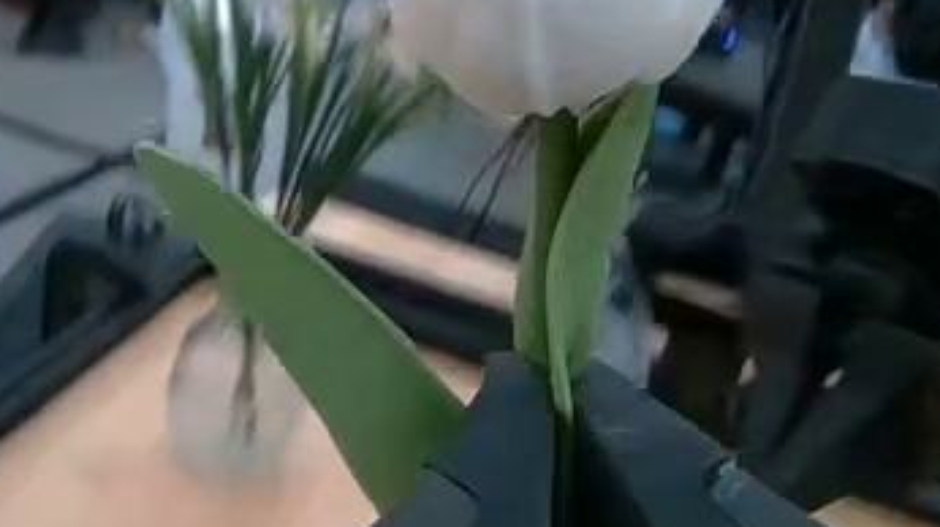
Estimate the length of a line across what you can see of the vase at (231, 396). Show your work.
Actual span ≈ 7.0 cm
Opposite edges: (172, 374), (297, 421)
Apparent span = √((297 − 172)² + (421 − 374)²) = 134 px
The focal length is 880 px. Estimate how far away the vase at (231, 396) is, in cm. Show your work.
Depth = focal length × actual span / apparent span = 880 × 7.0 / 134 = 46.0 cm
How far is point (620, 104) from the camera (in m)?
0.103
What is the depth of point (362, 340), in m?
0.112
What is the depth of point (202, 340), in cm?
45.3
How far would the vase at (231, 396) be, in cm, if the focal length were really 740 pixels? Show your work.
Depth = focal length × actual span / apparent span = 740 × 7.0 / 134 = 38.7 cm
